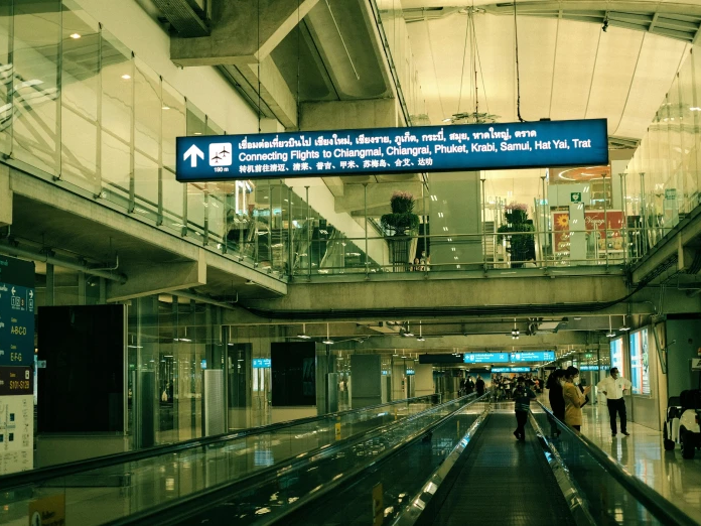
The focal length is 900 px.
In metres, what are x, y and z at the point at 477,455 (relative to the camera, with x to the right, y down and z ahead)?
(3.03, 4.59, 21.48)

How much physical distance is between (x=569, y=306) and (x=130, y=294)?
11.9 m

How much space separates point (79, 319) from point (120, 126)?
3.08m

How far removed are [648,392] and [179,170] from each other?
19645 mm

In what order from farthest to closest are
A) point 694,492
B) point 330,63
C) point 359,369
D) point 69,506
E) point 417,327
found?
point 359,369
point 417,327
point 330,63
point 694,492
point 69,506

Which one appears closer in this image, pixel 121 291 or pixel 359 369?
pixel 121 291

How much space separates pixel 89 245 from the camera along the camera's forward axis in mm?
15481

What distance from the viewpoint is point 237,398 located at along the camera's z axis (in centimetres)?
2835

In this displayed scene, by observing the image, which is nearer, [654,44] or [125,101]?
[125,101]

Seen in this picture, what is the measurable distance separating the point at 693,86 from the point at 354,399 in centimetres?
4110

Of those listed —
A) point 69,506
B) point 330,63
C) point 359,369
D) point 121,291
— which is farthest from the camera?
point 359,369

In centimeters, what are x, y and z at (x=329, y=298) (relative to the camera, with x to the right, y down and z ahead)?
(-58, 100, 2538)

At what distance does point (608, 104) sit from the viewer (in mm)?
47137

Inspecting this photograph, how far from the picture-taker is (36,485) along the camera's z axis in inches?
327

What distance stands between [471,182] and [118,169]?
44.6 feet

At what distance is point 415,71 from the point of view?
1631 inches

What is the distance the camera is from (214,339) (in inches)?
1023

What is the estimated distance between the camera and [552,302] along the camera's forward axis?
2436 cm

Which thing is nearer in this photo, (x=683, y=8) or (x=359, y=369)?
(x=683, y=8)

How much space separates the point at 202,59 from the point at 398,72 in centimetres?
1172

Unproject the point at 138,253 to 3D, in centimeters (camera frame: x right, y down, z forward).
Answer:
(-393, -18, 1676)

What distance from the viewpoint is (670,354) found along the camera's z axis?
76.5 ft

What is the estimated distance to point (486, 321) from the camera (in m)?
33.3
